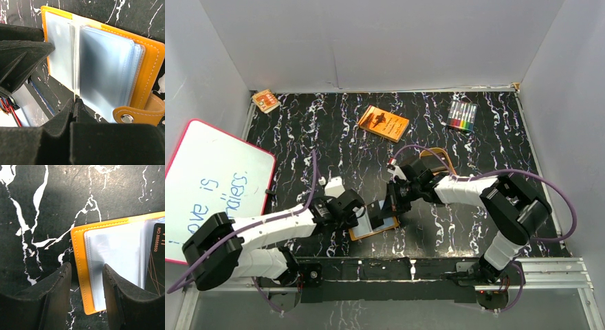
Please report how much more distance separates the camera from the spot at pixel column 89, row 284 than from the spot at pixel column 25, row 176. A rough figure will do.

4cm.

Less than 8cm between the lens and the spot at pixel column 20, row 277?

Nope.

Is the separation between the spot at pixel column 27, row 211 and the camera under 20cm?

Yep.

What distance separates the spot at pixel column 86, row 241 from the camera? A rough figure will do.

15cm.

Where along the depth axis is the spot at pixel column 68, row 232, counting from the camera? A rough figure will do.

14cm.

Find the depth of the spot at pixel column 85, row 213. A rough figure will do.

14cm.

